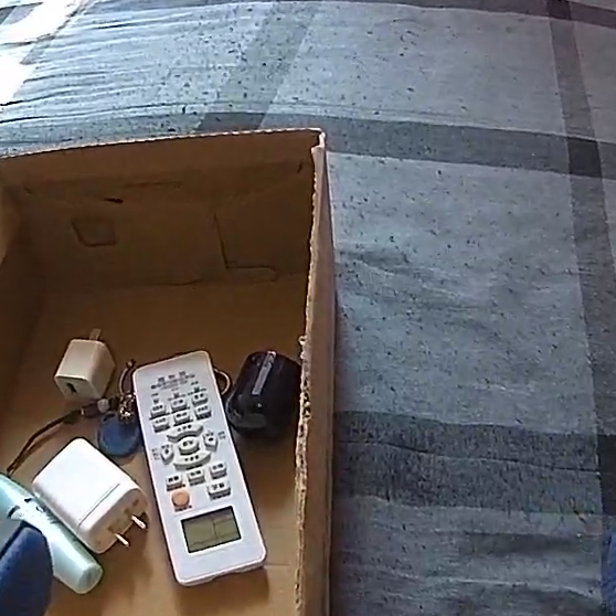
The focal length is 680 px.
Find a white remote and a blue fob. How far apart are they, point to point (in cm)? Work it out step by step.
White remote: pixel (195, 464), depth ≈ 34.5 cm
Blue fob: pixel (118, 433), depth ≈ 37.8 cm
Difference in the image plane ≈ 5.4 cm
Depth difference = 37.8 − 34.5 = 3.3 cm
Distance = √(difference in the image plane² + depth difference²) = √(5.4² + 3.3²) = 6.3 cm
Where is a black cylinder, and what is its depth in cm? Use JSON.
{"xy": [262, 392], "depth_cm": 35.7}
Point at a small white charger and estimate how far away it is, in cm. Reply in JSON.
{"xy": [80, 367], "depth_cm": 38.3}
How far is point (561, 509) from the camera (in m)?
0.34
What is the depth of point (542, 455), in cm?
36.2
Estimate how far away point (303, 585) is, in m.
0.22
